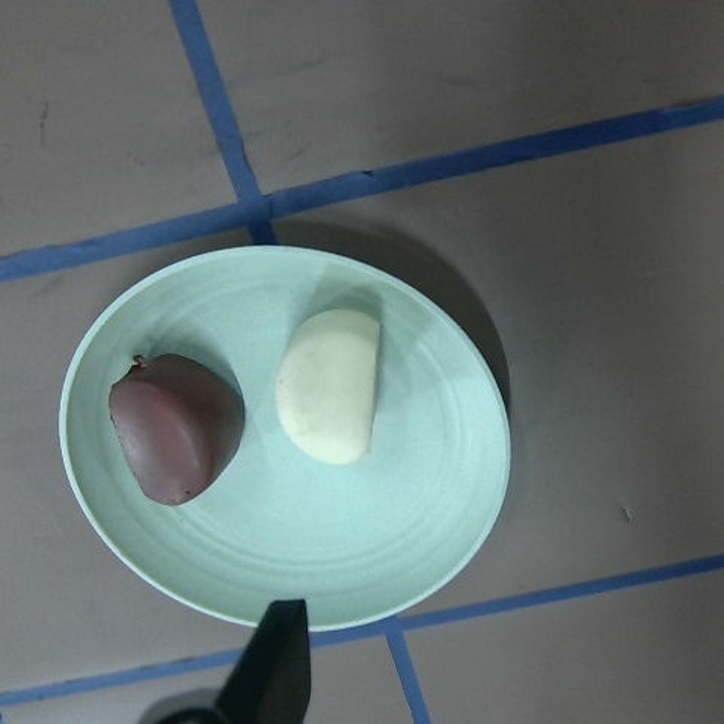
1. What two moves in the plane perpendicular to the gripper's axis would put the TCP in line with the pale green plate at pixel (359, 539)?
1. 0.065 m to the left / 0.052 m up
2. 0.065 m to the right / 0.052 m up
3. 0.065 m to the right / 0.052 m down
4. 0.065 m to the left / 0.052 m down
4.
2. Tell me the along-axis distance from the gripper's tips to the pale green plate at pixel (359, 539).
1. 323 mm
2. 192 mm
2.
